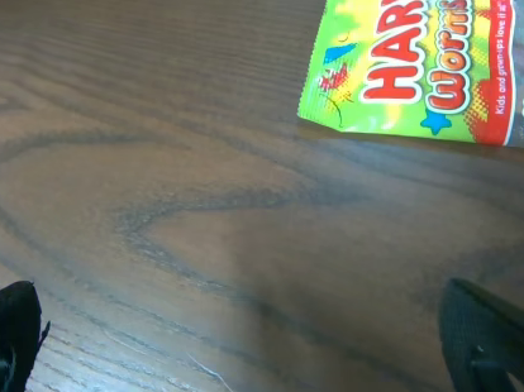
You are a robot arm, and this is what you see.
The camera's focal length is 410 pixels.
### State whether the Haribo bag located at <477, 49> appears left or right of the gripper. Format: JSON
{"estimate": "right"}

### What's the camera depth reading for the Haribo bag located at <477, 49>? Report lengths in cm. Format: JSON
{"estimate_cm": 18}

### What vertical correction in the tool frame aligns the tool tip with the Haribo bag located at <477, 49>? Report lengths in cm. Format: JSON Count up as positive.
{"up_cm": 4}

